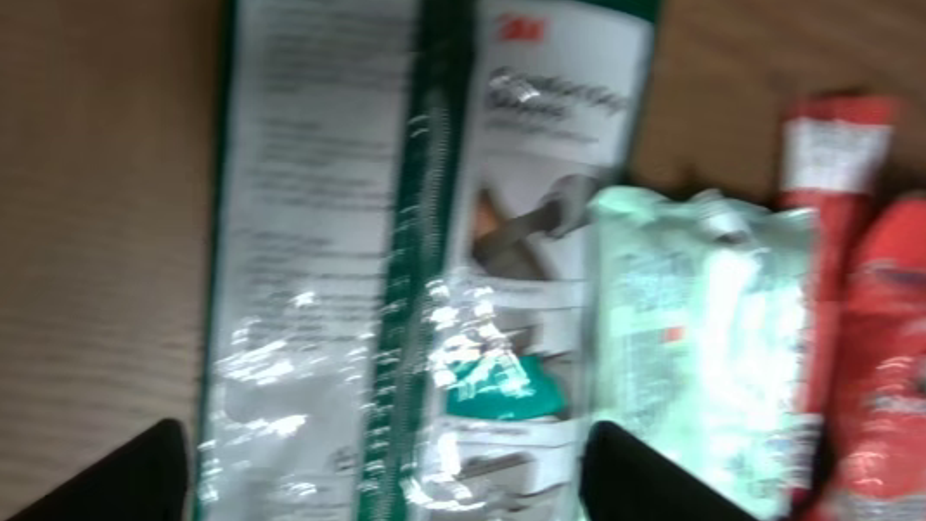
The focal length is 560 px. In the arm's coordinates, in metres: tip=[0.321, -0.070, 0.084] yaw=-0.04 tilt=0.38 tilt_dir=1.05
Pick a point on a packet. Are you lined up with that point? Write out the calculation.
Packet: at (707, 258)
Going straight down, the gripper lands at: (329, 329)
Gap right in the picture ~ 0.120 m
Gap up in the picture ~ 0.022 m
Picture right, in the arm's axes = (cos(yaw), sin(yaw)) = (cos(-0.04), sin(-0.04)) = (0.999, -0.040)
Picture up, in the arm's axes = (-sin(yaw), cos(yaw)) = (0.040, 0.999)
Move = gap right * picture right + gap up * picture up = 0.120 * (0.999, -0.040) + 0.022 * (0.040, 0.999) = (0.121, 0.017) m
Goal = tip + move = (0.321, -0.070) + (0.121, 0.017) = (0.442, -0.053) m
Length of the move = sqrt(0.121**2 + 0.017**2) = 0.122 m
Lined up (within 0.02 m)? 0.122 >= 0.02, so no
